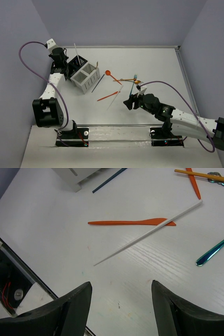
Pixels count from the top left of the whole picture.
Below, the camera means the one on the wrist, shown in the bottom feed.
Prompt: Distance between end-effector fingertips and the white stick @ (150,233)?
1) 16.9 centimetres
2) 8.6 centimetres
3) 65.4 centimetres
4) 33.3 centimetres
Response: 1)

